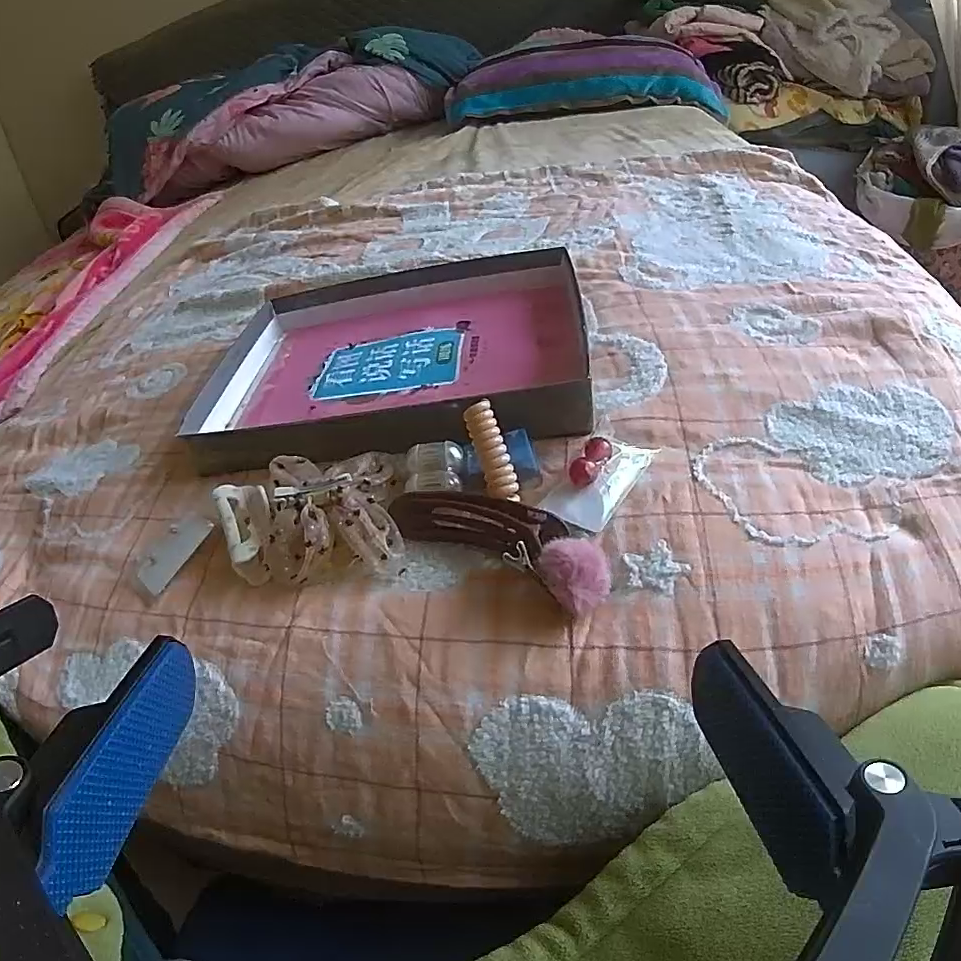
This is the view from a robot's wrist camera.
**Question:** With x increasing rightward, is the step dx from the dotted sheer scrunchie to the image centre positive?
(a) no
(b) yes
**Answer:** b

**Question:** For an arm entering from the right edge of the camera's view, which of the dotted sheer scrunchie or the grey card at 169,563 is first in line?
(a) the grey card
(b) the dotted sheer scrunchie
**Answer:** b

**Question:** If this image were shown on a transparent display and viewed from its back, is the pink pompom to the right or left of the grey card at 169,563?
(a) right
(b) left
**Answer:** b

